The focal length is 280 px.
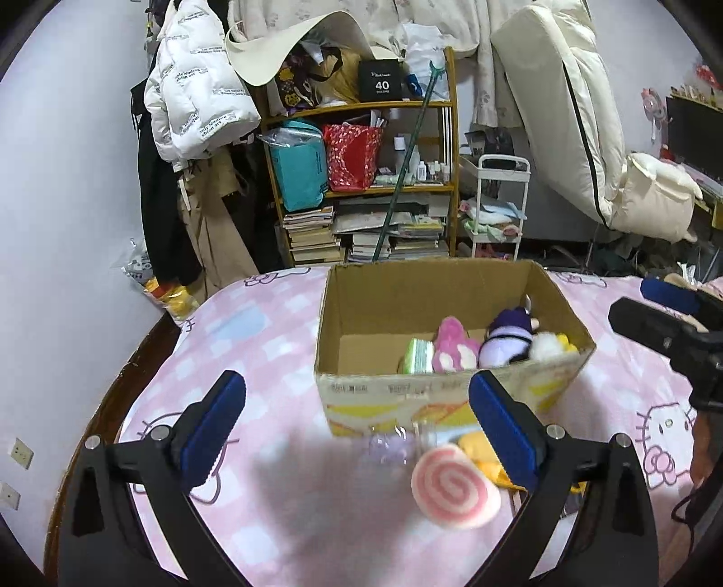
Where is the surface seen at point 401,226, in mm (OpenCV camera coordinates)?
(172, -268, 1069)

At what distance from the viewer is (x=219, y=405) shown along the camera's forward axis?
8.4 centimetres

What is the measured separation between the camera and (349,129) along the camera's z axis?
841mm

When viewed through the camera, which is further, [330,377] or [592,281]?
[592,281]

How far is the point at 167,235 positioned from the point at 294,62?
2.428 ft

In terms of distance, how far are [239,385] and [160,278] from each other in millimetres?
1014

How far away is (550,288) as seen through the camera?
25.3 centimetres

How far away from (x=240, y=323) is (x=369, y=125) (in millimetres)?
795

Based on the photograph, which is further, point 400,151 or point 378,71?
point 400,151

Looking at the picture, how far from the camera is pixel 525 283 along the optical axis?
301 mm

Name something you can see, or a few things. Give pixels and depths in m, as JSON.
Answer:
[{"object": "yellow plush", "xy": [479, 447], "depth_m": 0.184}, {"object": "pink Hello Kitty sheet", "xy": [253, 343], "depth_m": 0.375}, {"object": "open cardboard box", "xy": [407, 398], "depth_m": 0.197}, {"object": "purple-white penguin plush", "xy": [511, 337], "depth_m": 0.264}, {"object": "white cart", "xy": [497, 203], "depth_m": 0.946}, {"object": "pink swirl roll plush", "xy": [454, 490], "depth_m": 0.156}]

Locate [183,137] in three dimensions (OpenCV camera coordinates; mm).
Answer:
(-474, -428, 559)

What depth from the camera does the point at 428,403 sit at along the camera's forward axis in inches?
8.03

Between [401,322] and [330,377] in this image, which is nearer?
[330,377]

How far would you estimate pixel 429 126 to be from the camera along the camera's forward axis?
1014 millimetres

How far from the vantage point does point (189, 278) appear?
0.916 metres

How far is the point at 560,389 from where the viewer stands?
0.704ft

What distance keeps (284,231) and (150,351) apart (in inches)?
31.40
